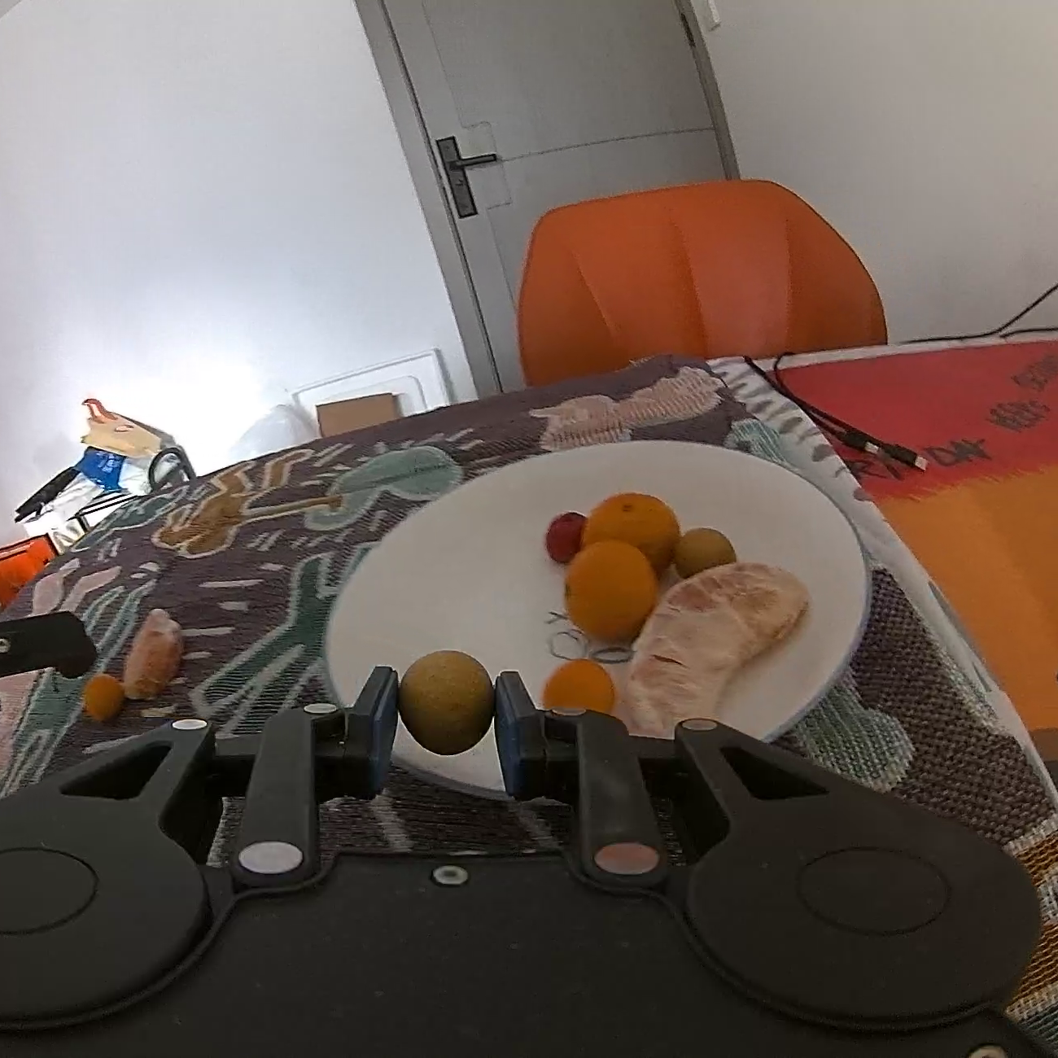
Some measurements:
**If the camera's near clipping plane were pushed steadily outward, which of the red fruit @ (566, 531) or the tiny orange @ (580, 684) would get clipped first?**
The tiny orange.

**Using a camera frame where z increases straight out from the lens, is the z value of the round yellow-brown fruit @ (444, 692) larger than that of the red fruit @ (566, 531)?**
No.

